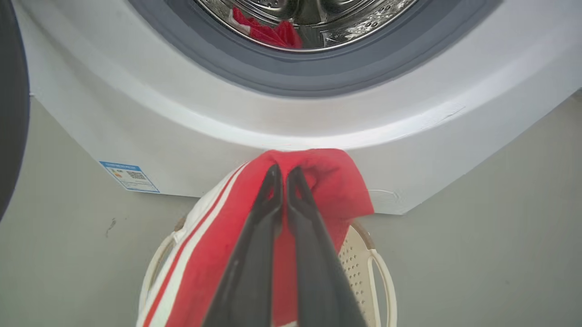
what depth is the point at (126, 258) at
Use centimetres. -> 42.1
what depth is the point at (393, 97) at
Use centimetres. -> 26.5
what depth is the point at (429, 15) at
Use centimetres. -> 21.0
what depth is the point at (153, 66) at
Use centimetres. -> 24.6
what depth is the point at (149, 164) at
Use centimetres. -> 37.5
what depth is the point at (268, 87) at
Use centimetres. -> 26.1
